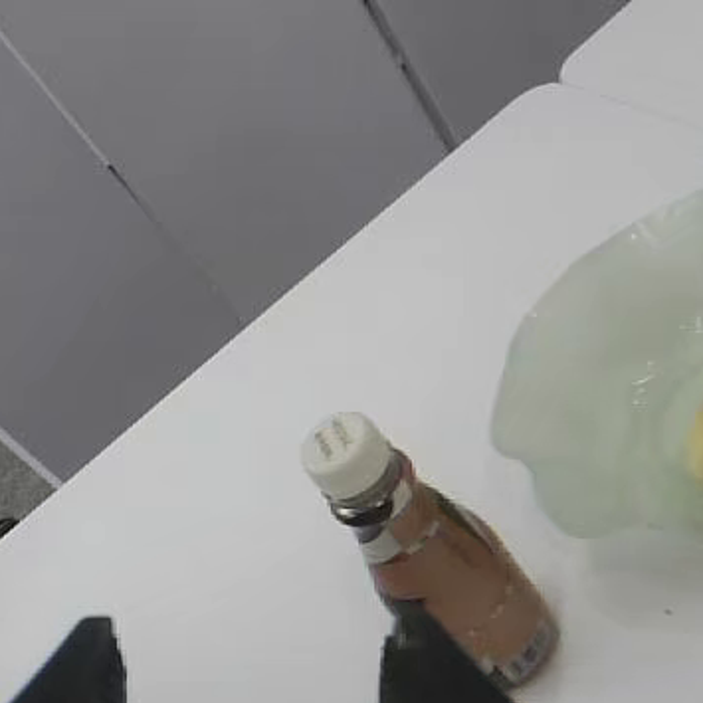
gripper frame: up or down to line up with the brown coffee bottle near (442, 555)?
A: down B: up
A
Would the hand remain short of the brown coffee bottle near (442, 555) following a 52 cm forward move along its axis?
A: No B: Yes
A
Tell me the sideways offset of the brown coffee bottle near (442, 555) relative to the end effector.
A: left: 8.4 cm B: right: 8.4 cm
B
